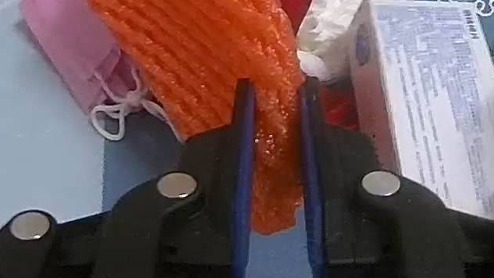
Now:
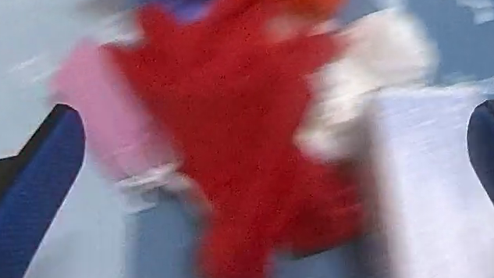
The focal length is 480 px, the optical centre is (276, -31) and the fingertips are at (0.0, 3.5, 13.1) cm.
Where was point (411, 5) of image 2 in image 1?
out of view
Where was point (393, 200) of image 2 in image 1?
[390, 113]
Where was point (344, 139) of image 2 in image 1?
[327, 59]
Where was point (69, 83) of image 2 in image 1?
[42, 4]
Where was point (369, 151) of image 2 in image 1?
[355, 69]
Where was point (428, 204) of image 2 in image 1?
[426, 118]
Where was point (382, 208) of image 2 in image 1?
[376, 124]
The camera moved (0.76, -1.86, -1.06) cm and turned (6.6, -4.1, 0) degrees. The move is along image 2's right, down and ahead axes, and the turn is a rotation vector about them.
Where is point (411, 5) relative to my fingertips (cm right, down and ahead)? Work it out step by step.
Same point in image 1: out of view, so can't triangulate
Depth ≈ 35.1 cm
Right of the camera ≈ 10.2 cm
Down from the camera ≈ 2.8 cm
Offset = (right, down, depth) − fingertips = (10.2, 2.8, 35.1) − (0.0, 3.5, 13.1) = (10.2, -0.7, 22.0) cm
Is that point where the fingertips would close? no
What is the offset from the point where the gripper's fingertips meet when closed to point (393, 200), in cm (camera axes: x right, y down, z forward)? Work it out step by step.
Same point in image 1: (390, 113)
Lens distortion: too large to triangulate
Depth ≈ 17.2 cm
Right of the camera ≈ 4.7 cm
Down from the camera ≈ 9.2 cm
Offset = (right, down, depth) − fingertips = (4.7, 9.2, 17.2) − (0.0, 3.5, 13.1) = (4.7, 5.7, 4.1) cm
Is that point where the fingertips would close? no
